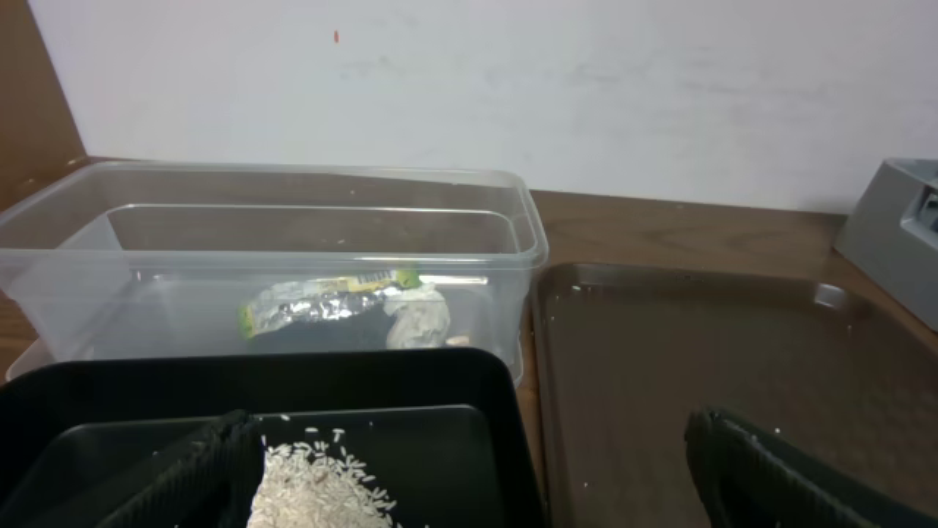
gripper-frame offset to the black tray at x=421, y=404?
3.2 centimeters to the left, then 13.7 centimeters down, then 15.9 centimeters forward

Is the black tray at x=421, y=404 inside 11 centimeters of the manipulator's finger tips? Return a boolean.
false

